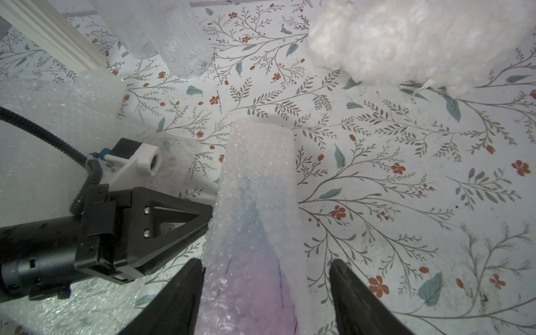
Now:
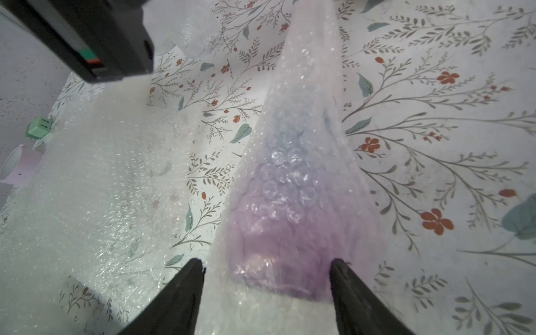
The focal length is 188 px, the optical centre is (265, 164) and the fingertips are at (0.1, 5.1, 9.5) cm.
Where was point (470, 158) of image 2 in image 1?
[405, 238]
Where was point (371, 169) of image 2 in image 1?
[337, 234]
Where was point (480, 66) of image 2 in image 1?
[419, 166]
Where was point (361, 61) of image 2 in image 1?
[338, 134]
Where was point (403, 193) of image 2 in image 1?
[358, 260]
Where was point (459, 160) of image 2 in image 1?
[398, 238]
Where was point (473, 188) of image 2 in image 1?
[404, 263]
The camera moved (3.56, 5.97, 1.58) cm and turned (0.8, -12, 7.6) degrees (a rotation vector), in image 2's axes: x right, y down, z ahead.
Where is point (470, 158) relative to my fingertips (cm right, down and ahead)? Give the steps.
Same point in image 1: (405, 238)
Lens distortion: small, but non-square pixels can throw off triangulation
Depth by eye ~ 15.2 cm
Right of the camera = (x - centre x) * depth / focal length = (470 - 265) * 15.2 / 188 = 16.6 cm
Down from the camera = (y - centre y) * depth / focal length = (158 - 164) * 15.2 / 188 = -0.5 cm
Offset = (right, down, depth) - fingertips = (16.6, -0.5, 15.2) - (0.1, 5.1, 9.5) = (16.5, -5.6, 5.7) cm
Between the fingers? no
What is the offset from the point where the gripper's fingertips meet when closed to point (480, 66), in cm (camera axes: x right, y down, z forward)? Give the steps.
Same point in image 1: (419, 166)
Lens distortion: small, but non-square pixels can throw off triangulation
Depth by eye ~ 17.0 cm
Right of the camera ~ 19.6 cm
Down from the camera ~ -8.3 cm
Offset = (right, down, depth) - fingertips = (19.6, -8.3, 17.0) - (0.1, 5.1, 9.5) = (19.5, -13.4, 7.5) cm
Between the fingers? no
